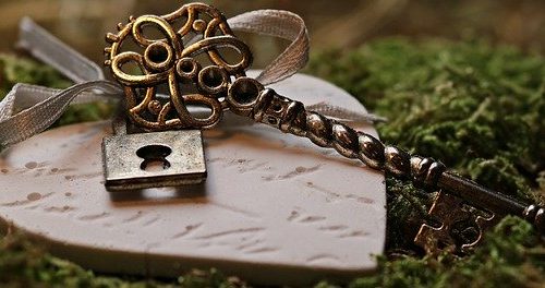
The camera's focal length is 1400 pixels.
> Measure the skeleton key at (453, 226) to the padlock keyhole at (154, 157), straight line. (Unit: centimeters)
About 4.2 cm, straight-line.
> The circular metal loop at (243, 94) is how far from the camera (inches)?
The camera is 7.8 in from the circular metal loop at (243, 94).
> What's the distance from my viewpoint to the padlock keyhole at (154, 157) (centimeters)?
Estimated at 19.3 cm.
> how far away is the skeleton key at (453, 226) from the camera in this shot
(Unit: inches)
Estimated at 7.4 in.
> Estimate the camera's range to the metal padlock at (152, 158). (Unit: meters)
I'd estimate 0.192 m.
